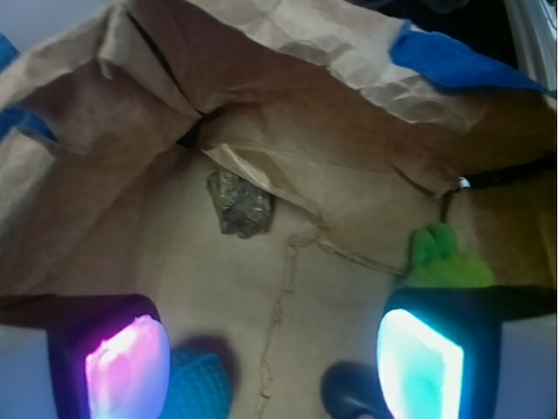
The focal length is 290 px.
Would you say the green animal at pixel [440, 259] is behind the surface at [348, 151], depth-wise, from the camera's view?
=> no
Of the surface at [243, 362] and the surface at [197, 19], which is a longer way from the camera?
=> the surface at [243, 362]
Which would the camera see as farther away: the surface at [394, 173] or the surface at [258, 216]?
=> the surface at [394, 173]
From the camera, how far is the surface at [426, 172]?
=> 6.4 inches
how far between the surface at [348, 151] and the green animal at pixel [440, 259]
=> 3.1 inches
